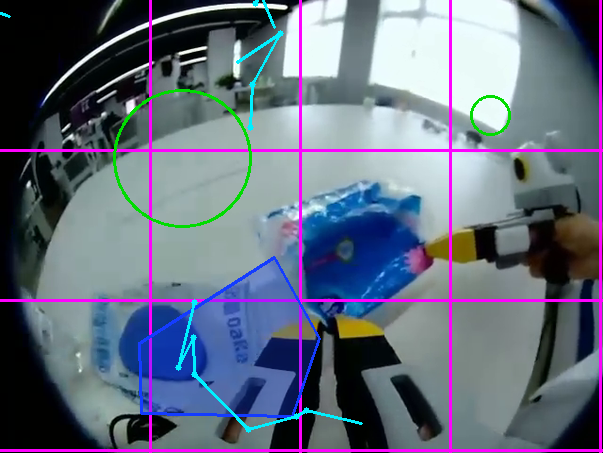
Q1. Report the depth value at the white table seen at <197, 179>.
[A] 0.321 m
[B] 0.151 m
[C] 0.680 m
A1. A

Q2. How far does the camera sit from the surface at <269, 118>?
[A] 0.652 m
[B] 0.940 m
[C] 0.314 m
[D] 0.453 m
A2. A

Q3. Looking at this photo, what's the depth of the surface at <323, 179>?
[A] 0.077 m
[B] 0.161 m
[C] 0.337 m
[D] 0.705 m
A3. C

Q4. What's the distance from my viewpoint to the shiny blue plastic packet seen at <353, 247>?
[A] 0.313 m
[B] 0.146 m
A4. B

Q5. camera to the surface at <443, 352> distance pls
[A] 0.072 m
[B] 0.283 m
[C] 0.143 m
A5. C

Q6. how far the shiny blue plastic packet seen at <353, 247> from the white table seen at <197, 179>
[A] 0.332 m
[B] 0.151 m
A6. A

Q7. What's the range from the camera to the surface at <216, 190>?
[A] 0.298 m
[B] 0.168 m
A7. A

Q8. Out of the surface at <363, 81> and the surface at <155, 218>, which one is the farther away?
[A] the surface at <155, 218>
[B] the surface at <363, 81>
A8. B

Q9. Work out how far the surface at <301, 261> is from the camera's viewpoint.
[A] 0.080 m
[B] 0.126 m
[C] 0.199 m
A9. B

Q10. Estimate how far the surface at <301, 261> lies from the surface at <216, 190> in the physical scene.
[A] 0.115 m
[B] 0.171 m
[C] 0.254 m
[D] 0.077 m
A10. C

